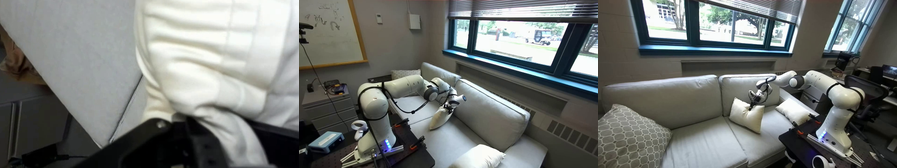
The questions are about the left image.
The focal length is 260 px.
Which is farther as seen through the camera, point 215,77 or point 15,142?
point 15,142

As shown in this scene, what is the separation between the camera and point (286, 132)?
11.5 centimetres

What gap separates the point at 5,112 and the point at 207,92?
1.30m

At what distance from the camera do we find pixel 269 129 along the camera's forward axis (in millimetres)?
119

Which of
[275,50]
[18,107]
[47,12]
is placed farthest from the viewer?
[18,107]

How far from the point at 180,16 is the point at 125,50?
15.05 inches

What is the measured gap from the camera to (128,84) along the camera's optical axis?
50.7cm

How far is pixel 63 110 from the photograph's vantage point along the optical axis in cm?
148.3

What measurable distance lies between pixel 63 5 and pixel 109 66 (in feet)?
0.69

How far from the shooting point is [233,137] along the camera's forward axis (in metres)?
0.12

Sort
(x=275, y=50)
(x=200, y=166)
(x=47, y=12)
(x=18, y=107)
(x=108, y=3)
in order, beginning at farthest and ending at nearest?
(x=18, y=107) > (x=47, y=12) > (x=108, y=3) > (x=275, y=50) > (x=200, y=166)

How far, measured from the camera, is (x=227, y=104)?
11.9 cm

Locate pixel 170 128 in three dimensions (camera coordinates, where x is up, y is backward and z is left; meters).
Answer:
(-0.021, -0.118, -0.010)

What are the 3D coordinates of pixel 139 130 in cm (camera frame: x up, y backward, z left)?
(-2.1, -11.5, 0.5)

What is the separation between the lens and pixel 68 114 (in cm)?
153.0

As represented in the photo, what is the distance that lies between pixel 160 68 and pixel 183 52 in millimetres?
15

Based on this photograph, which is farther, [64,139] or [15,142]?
[64,139]

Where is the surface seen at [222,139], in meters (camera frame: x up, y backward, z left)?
(-0.025, -0.116, -0.033)

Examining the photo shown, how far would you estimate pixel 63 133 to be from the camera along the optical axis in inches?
62.75

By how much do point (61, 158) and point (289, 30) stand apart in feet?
5.90

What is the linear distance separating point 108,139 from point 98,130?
0.104 ft

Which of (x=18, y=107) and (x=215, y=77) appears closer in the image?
(x=215, y=77)

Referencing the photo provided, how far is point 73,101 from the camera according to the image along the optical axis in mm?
641
